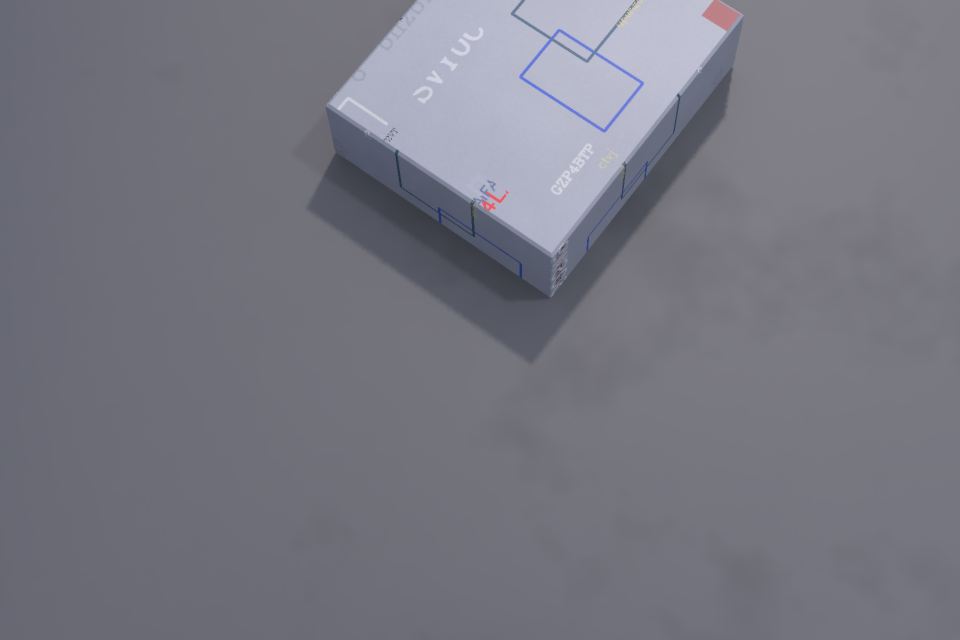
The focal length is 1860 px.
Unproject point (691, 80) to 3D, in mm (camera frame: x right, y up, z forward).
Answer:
(55, 62, 480)

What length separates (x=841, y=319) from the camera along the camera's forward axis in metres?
0.485

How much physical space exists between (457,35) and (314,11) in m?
0.055

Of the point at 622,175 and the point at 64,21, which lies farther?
the point at 64,21

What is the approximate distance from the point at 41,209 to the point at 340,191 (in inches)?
3.18

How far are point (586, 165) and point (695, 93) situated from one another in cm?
4.2

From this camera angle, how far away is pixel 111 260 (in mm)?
496

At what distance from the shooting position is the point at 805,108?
508 mm

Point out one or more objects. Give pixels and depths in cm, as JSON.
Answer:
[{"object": "box", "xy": [530, 114], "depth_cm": 47.7}]

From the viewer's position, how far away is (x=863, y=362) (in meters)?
0.481

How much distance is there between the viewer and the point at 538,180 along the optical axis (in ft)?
1.544

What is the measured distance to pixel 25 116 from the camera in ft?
1.680

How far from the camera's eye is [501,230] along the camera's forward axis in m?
0.471

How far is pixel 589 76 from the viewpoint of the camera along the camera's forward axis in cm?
48.1

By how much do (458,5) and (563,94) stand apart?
38mm

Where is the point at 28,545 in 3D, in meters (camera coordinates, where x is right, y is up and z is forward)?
(-0.114, -0.057, 0.468)

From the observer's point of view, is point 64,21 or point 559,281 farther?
point 64,21

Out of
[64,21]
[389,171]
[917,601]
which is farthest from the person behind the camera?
[64,21]
